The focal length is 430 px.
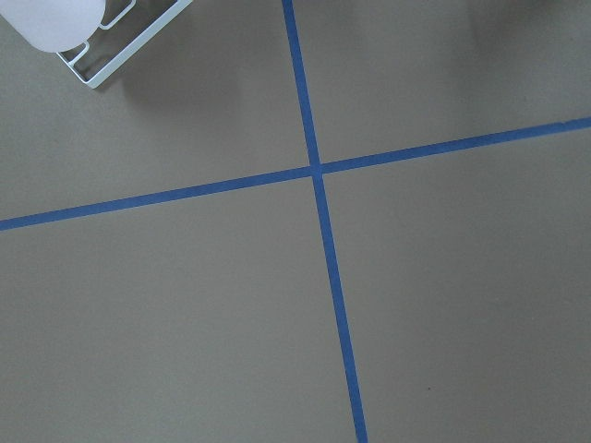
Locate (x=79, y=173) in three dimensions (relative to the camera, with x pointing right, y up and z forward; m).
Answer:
(-0.212, 0.050, 0.422)

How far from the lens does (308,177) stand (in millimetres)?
409

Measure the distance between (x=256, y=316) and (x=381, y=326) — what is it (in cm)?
11.7

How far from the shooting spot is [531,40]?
1.324 ft

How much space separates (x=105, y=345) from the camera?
41.2 cm

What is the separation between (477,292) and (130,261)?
32.8cm

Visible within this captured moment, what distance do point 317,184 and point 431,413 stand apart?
0.774 feet

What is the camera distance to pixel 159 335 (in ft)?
1.344

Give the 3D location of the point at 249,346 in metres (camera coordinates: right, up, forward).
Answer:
(-0.043, -0.115, 0.404)

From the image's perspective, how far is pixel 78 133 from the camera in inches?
16.70

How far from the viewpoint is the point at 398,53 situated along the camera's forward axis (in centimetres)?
41.0

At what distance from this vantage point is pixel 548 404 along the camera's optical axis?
38.5cm

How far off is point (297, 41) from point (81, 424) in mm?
422

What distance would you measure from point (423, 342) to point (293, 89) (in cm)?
26.8

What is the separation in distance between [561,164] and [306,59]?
0.259 metres

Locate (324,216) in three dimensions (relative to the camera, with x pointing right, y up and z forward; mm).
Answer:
(27, 7, 406)

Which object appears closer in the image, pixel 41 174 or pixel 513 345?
pixel 513 345

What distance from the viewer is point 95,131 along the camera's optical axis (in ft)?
1.389

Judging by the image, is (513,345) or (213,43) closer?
(513,345)

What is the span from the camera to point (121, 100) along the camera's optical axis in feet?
1.389
